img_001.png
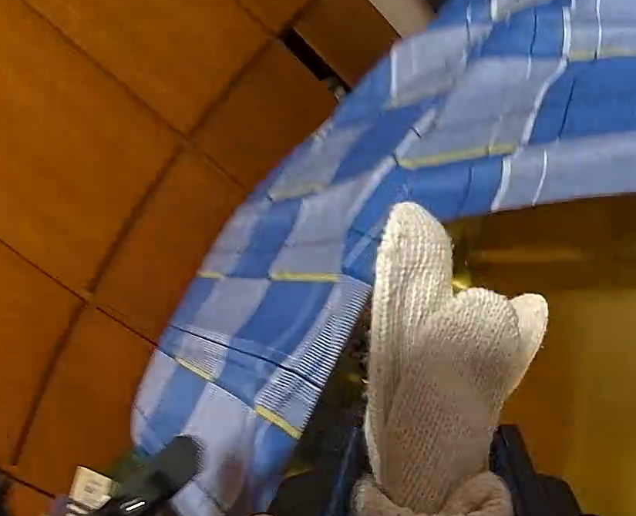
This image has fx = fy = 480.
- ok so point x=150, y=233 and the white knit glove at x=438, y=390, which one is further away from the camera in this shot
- point x=150, y=233
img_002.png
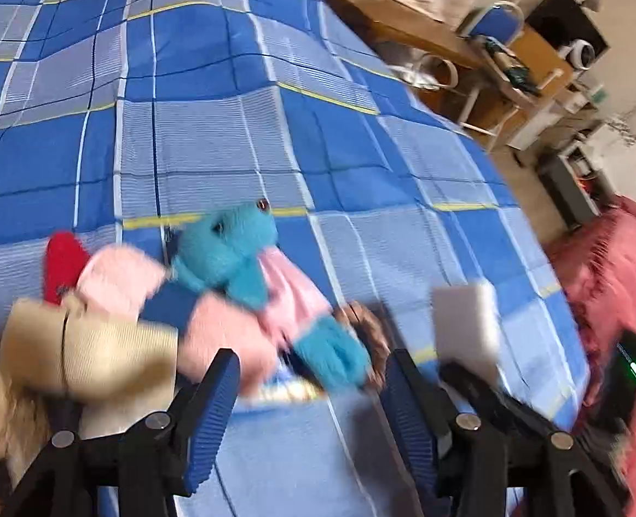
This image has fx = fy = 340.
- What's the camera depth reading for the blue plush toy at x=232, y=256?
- 193 mm
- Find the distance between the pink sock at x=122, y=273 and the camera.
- 169 mm
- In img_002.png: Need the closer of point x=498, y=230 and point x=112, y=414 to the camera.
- point x=112, y=414
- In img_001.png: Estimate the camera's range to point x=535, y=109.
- 403 mm
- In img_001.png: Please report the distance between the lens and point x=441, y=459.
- 90 mm
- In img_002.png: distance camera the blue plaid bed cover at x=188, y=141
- 286 mm
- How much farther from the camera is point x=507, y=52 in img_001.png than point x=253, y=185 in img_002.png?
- 193 mm
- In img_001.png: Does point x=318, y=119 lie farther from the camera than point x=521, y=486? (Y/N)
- Y
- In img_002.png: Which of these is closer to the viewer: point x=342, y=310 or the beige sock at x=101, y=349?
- the beige sock at x=101, y=349
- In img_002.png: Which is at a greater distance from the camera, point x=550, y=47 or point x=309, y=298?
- point x=550, y=47
